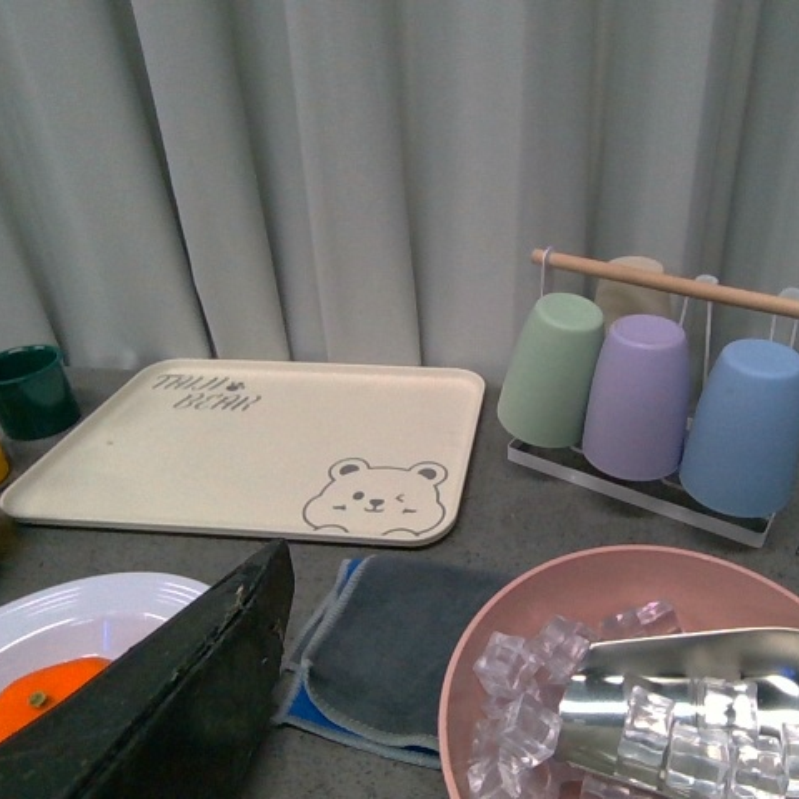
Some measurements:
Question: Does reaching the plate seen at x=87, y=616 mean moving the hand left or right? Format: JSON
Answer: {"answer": "left"}

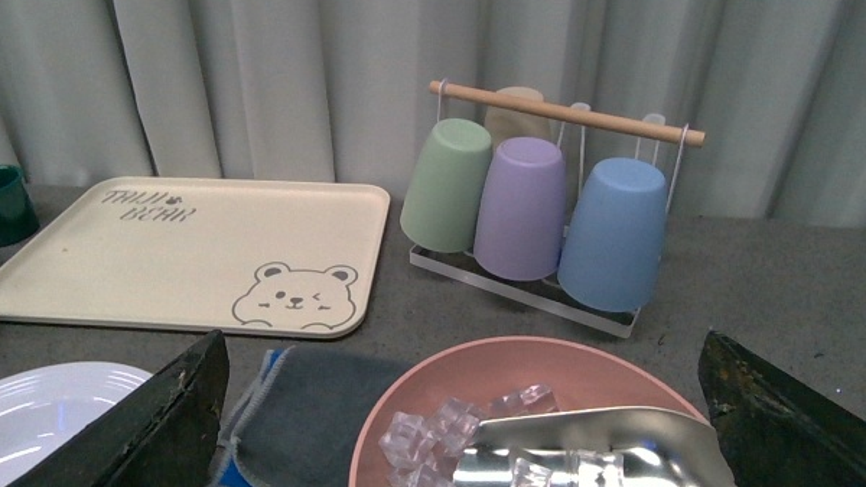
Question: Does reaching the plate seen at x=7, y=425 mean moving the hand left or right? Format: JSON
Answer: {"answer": "left"}

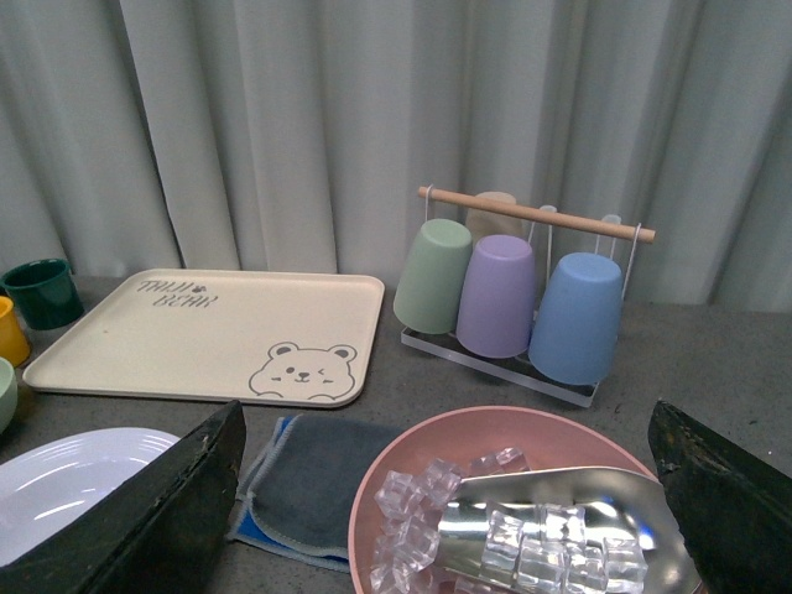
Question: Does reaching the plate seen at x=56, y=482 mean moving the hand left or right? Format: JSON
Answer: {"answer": "left"}

